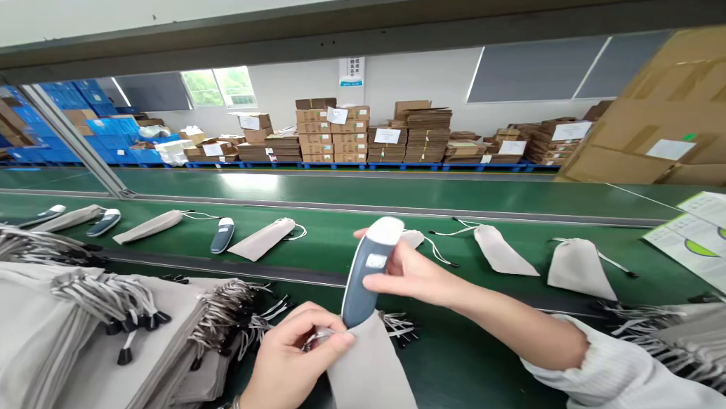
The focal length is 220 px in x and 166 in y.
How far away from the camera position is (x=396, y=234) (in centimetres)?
23.9

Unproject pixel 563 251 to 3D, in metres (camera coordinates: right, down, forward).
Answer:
(0.412, 0.132, 0.503)

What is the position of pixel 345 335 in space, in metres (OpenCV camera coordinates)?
(-0.016, 0.166, 0.192)

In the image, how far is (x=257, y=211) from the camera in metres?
0.66

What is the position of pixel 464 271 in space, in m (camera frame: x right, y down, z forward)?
(0.200, 0.178, 0.452)

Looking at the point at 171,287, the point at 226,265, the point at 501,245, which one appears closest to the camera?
the point at 171,287

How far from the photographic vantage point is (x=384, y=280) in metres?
0.21

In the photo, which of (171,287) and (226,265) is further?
(226,265)

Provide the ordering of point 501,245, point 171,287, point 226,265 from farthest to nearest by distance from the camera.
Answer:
point 501,245 → point 226,265 → point 171,287

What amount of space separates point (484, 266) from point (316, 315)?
1.299 feet

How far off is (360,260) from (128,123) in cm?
589.8

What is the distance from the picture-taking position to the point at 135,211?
0.73 m

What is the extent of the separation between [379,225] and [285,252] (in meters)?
0.35

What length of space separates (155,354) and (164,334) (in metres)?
0.02

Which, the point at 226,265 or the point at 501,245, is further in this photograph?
the point at 501,245

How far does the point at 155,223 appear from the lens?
21.49 inches

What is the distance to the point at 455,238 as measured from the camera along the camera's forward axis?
56.5 centimetres

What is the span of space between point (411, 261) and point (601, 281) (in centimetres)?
41.2

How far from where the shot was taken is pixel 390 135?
3401 millimetres

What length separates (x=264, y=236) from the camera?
488mm

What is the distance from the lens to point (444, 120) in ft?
10.27

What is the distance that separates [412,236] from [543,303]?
255 millimetres
